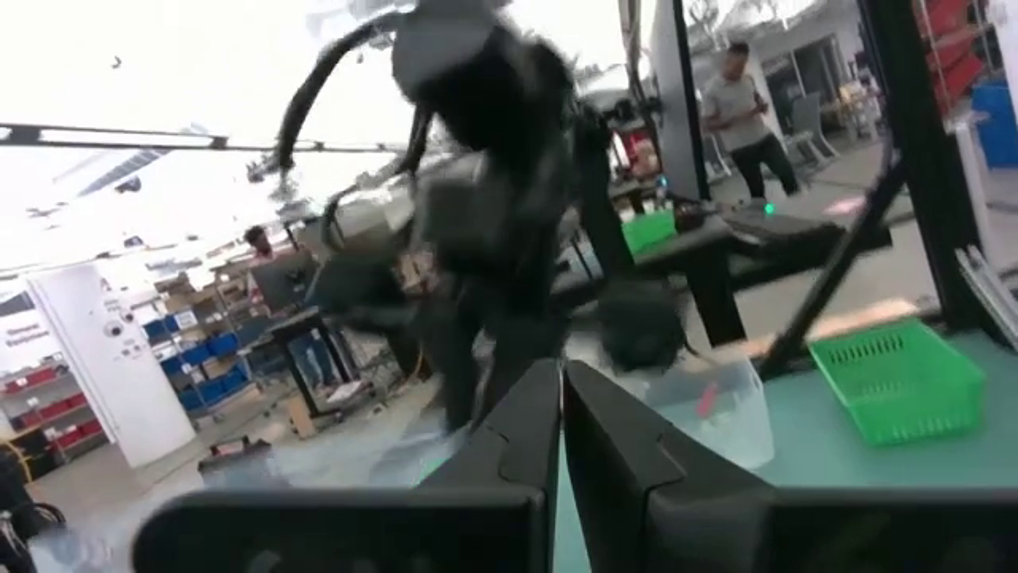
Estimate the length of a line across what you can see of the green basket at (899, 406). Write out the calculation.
Actual span ≈ 14.0 cm
Edges: (840, 399), (974, 366)
Span in pixels = sqrt((974 - 840)^2 + (399 - 366)^2) = 138 px
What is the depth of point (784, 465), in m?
0.519
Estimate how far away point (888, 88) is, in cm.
56.5
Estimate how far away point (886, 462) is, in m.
0.467
